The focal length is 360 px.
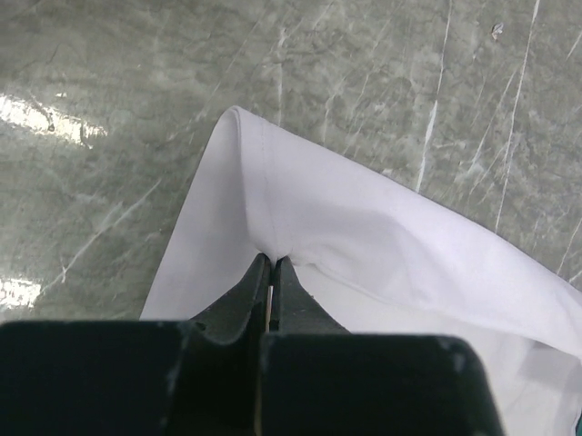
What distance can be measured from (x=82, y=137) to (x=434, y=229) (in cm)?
22.5

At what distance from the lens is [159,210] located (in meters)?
0.186

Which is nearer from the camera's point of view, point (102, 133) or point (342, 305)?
point (102, 133)

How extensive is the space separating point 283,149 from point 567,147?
32.3 centimetres

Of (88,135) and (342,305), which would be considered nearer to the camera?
(88,135)

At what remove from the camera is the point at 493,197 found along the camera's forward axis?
1.023 ft

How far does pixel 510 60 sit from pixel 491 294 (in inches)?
7.68

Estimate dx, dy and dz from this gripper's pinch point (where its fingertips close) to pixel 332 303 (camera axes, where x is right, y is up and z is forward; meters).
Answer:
(0.035, -0.039, 0.094)

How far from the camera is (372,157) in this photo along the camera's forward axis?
24.4 centimetres

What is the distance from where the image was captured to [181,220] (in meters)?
0.191

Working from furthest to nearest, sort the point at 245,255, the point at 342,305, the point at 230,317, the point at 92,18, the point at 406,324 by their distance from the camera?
the point at 406,324, the point at 342,305, the point at 245,255, the point at 92,18, the point at 230,317

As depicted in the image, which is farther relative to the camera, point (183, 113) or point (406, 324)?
point (406, 324)

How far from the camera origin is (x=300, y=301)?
94mm

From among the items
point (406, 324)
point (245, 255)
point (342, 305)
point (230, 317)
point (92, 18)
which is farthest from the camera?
point (406, 324)

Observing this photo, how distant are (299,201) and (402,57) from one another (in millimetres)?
128

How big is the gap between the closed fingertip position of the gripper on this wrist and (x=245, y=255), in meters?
0.063

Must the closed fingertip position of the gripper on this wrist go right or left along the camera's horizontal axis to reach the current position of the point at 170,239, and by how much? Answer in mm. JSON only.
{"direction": "left", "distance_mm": 58}

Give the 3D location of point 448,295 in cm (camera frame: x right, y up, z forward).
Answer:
(11.7, -5.5, 26.0)

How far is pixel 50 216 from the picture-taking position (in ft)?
0.538

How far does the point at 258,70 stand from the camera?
0.198m

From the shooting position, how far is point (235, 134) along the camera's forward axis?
196mm

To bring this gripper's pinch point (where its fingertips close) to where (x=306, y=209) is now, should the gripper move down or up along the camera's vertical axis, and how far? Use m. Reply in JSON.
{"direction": "up", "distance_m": 0.024}

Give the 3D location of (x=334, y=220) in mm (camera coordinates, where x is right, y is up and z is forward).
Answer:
(27, 0, 219)

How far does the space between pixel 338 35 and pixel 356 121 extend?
0.173 ft

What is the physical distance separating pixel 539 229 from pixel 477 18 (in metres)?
0.213

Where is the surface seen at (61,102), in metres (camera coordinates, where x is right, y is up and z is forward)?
(-0.103, 0.054, 0.159)

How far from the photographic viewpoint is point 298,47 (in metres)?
0.207
